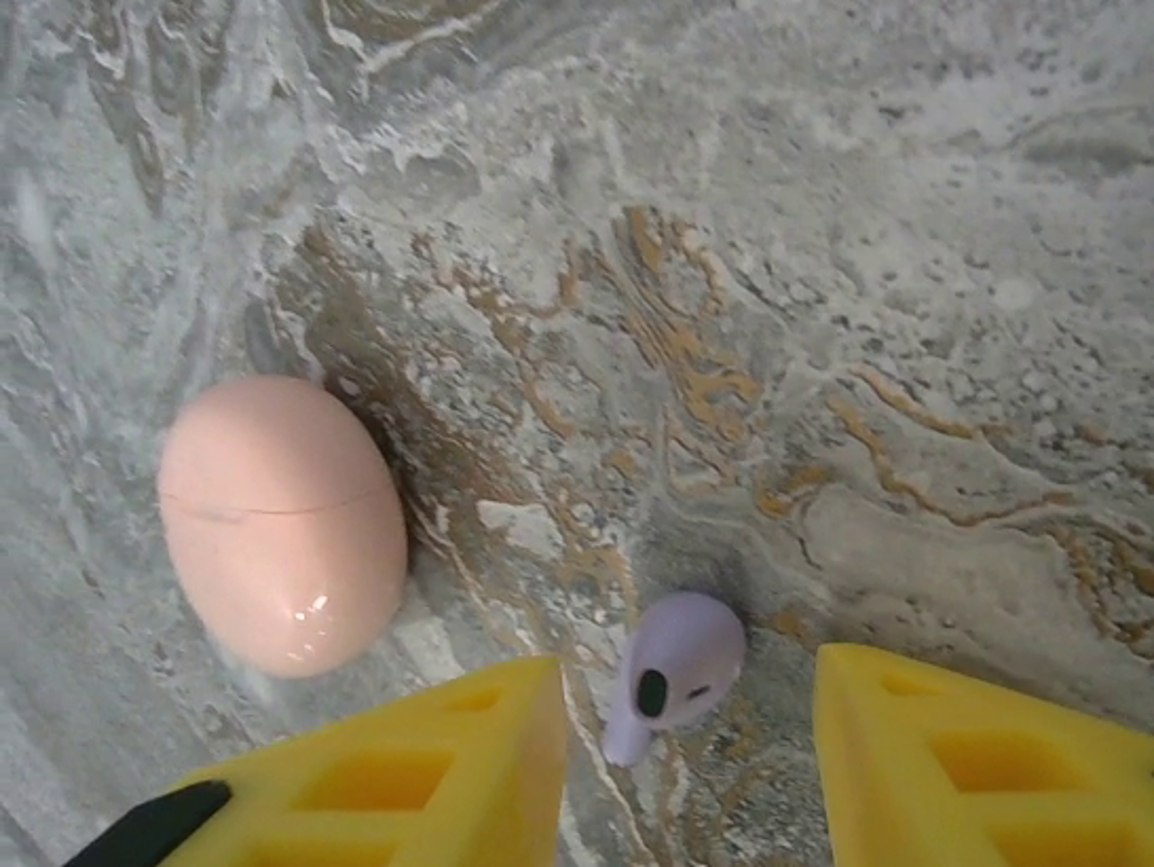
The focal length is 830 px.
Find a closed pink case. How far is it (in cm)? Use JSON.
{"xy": [282, 523], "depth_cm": 11.9}
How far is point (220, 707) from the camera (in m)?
0.183
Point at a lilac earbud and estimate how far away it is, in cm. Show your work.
Position in the image: (677, 671)
Edge pixels: (623, 656), (711, 709)
Size in pixels = √((711 - 623)² + (709 - 656)²) = 103 px
True size ≈ 1.2 cm
Depth = focal length · true size / size in pixels = 830 · 1.2 / 103 = 9.7 cm
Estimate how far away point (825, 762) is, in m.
0.089
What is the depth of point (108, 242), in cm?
17.5
